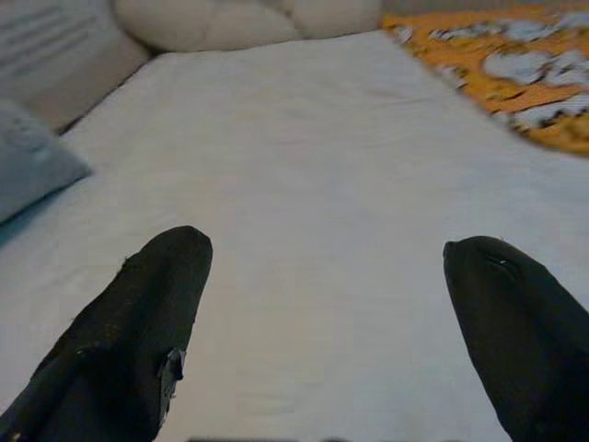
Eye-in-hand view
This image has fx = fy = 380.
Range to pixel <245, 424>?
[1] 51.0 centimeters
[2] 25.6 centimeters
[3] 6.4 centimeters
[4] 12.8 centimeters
[2]

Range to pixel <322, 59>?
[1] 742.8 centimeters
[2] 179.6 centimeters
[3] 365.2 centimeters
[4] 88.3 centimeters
[4]

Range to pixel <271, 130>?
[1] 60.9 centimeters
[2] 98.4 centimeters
[1]

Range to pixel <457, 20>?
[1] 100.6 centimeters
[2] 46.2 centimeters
[1]

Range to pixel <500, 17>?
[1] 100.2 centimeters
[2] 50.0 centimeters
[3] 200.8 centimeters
[1]

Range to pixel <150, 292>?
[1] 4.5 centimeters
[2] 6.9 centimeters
[2]

